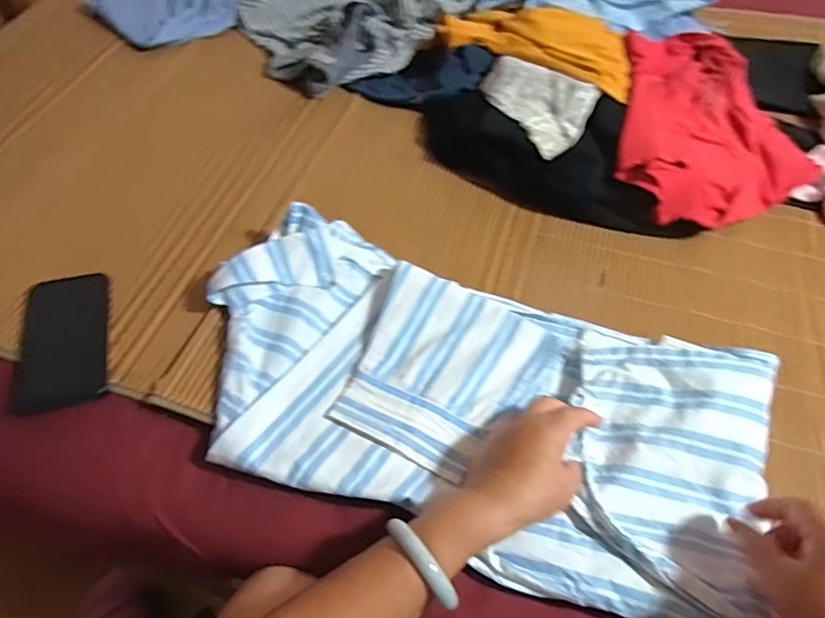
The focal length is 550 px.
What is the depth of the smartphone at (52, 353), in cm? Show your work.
Opposite edges: (59, 279), (59, 411)
Actual span parallel to the image plane: about 13.1 cm
Span in pixels = 411 - 279 = 132 px
Distance from the camera = focal length * actual span / span in pixels = 550 * 13.1 / 132 = 54.6 cm
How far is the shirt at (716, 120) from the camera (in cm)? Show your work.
Opposite edges: (615, 170), (819, 170)
Actual span parallel to the image plane: about 24.9 cm
Span in pixels = 819 - 615 = 204 px
Distance from the camera = focal length * actual span / span in pixels = 550 * 24.9 / 204 = 67.1 cm
